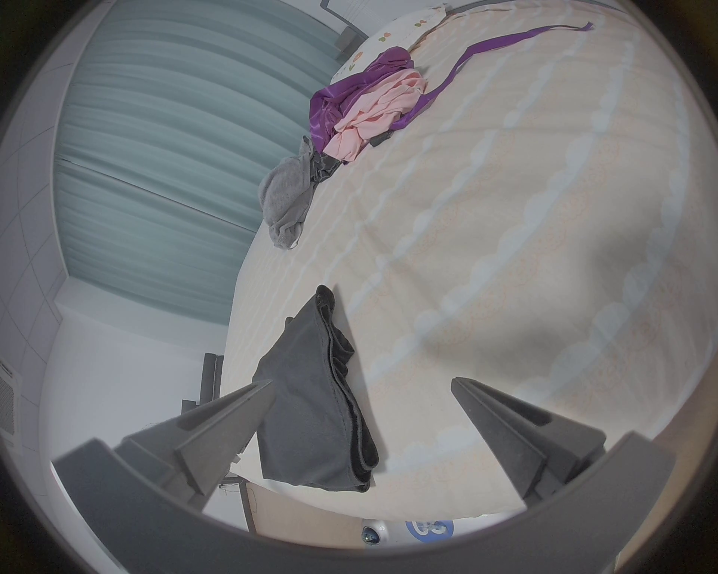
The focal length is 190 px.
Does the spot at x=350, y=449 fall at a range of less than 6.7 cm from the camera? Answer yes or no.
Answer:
No.
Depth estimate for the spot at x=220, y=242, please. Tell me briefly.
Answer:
Maybe 158.3 cm.
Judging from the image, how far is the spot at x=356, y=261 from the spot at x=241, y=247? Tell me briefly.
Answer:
About 189.5 cm apart.
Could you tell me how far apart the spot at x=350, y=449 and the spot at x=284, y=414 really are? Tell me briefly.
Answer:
About 13.2 cm.
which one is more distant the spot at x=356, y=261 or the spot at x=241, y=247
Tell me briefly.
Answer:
The spot at x=241, y=247, I'd say.
